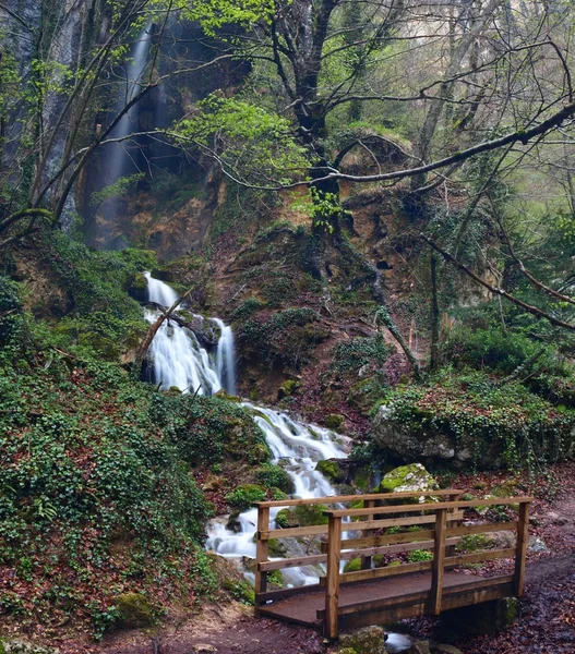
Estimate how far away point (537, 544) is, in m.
9.664
